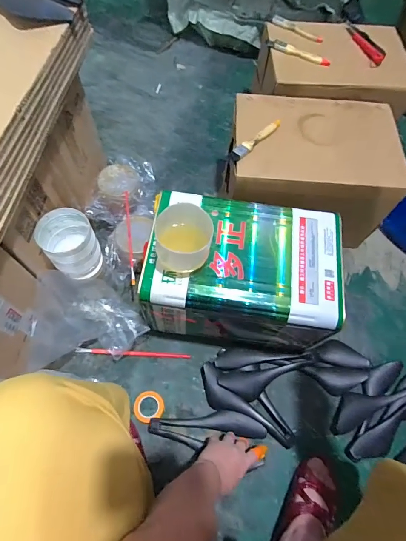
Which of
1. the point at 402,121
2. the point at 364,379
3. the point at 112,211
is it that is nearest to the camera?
the point at 364,379

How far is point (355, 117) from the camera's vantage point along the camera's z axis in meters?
0.69

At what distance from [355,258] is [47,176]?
739 millimetres

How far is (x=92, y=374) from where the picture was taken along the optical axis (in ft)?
2.36

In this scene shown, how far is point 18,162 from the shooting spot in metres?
0.49

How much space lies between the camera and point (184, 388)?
71.1 centimetres

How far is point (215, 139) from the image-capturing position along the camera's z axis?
0.99 m

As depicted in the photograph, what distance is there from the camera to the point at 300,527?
55.2cm

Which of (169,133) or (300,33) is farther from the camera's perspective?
(169,133)

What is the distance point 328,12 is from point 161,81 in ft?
1.78

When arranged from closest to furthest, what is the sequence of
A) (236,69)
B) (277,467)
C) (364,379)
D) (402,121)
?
(277,467)
(364,379)
(402,121)
(236,69)

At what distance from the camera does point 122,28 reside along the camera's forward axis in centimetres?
119.3

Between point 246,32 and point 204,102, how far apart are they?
26.0 cm

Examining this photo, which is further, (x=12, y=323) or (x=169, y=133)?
(x=169, y=133)

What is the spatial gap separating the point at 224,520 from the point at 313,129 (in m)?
0.81

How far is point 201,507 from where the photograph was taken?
1.172 ft

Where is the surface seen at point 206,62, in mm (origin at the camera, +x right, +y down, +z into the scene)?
(11, -737, 1160)

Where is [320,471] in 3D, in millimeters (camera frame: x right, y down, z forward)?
(230, 395, 643)

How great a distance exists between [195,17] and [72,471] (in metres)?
1.30

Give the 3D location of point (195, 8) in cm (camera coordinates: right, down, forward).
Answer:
(-2.6, -87.7, 109.7)

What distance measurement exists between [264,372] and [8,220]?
0.55m

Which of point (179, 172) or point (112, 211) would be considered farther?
point (179, 172)

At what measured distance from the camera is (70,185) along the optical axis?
698mm
